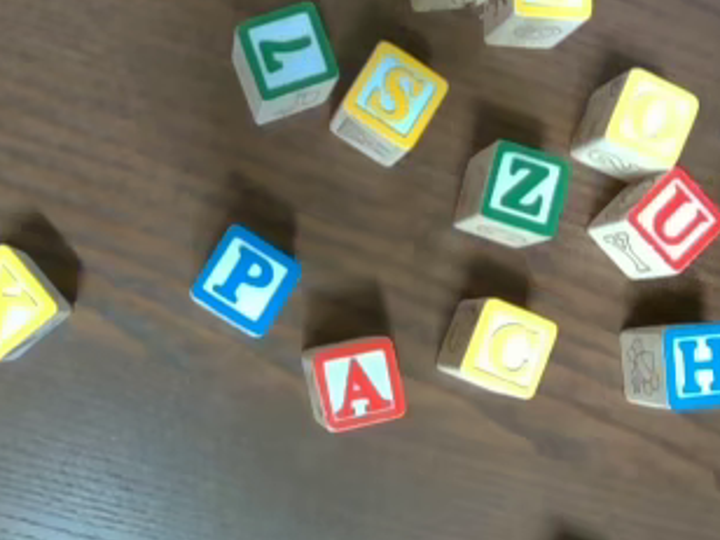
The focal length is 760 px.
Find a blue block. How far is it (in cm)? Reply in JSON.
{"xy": [251, 274], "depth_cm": 26.8}
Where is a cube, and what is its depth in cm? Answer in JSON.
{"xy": [1, 300], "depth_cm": 26.0}
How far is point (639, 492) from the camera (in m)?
0.313
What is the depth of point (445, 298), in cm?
30.6
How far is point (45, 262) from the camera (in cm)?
29.1
